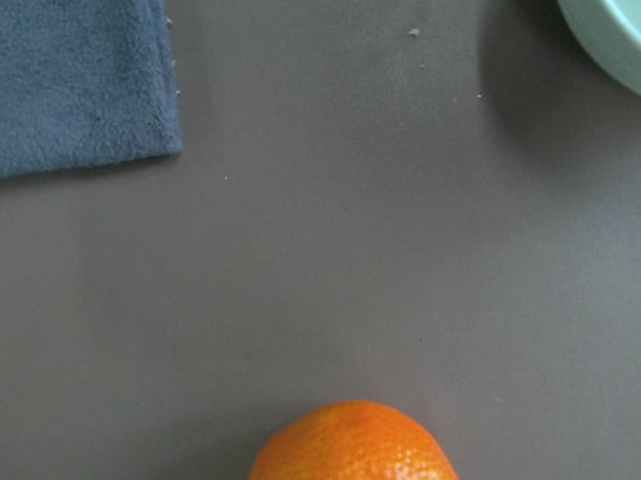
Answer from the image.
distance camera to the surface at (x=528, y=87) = 20.7 cm
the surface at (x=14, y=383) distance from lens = 20.6 cm
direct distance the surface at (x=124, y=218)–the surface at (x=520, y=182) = 15.5 cm
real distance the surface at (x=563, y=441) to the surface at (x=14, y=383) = 21.1 cm
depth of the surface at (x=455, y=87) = 20.8 cm
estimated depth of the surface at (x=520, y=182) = 20.6 cm
